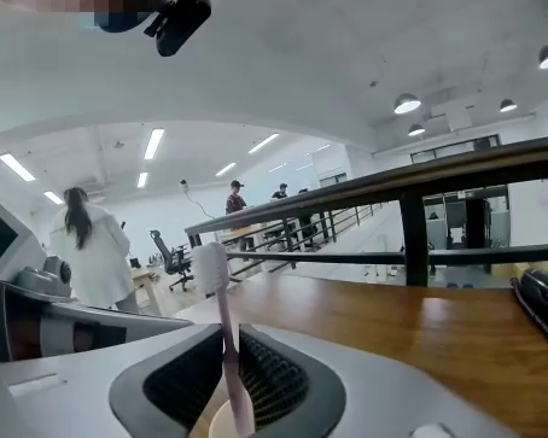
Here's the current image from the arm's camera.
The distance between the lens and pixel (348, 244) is 2.95 metres.
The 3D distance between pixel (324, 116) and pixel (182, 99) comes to 2.48 metres.
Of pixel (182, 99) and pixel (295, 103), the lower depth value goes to pixel (182, 99).
